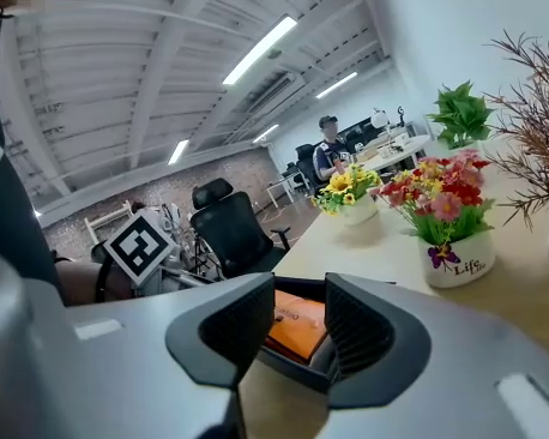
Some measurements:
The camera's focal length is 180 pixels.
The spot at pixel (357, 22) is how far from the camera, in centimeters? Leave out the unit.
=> 202.0
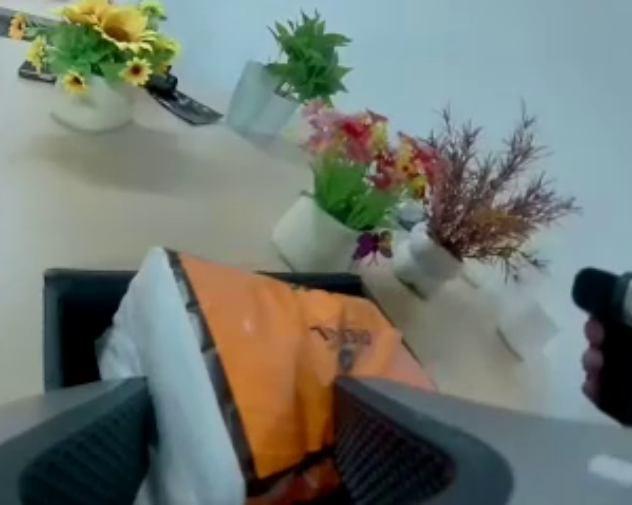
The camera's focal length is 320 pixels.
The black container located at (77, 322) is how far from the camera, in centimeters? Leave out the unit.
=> 11.0
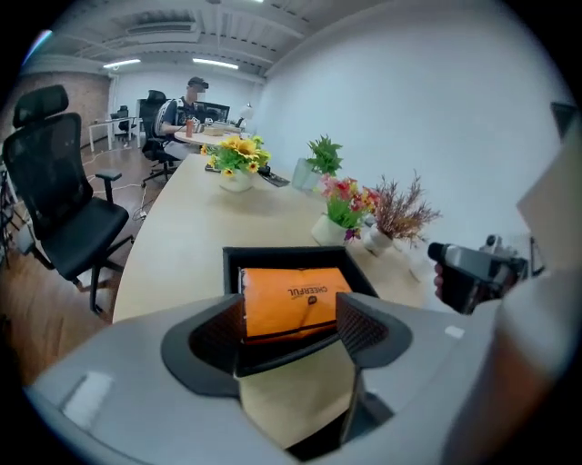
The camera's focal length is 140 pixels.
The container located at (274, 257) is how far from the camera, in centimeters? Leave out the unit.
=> 18.0
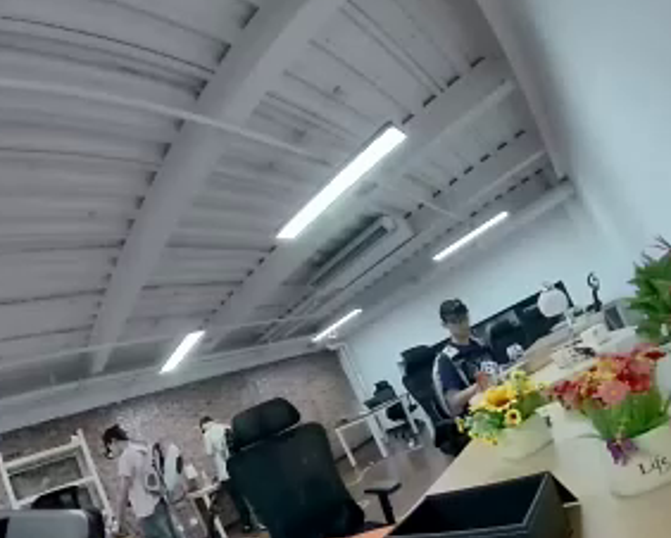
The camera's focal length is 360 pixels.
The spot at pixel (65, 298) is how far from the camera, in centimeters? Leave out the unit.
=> 313.4
